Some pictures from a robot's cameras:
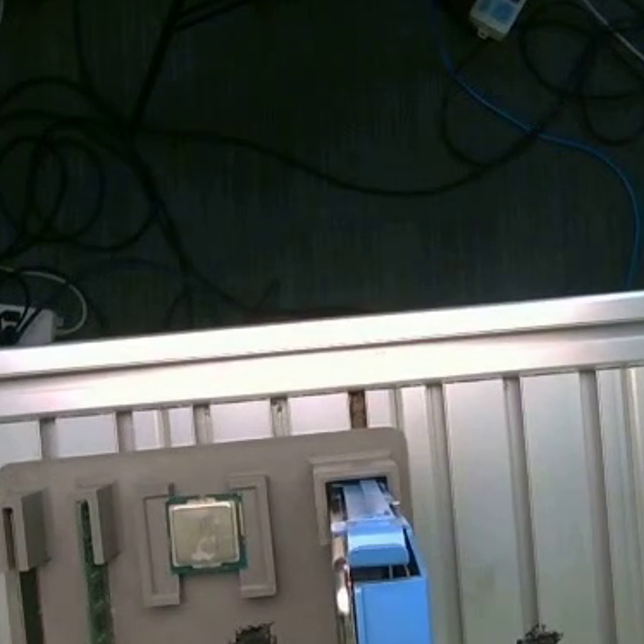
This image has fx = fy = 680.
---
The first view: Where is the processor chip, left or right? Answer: left
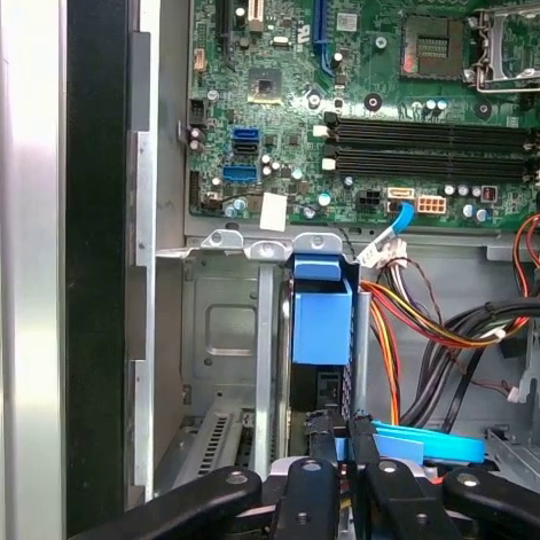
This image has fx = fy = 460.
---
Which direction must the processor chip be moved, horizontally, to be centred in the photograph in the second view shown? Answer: left
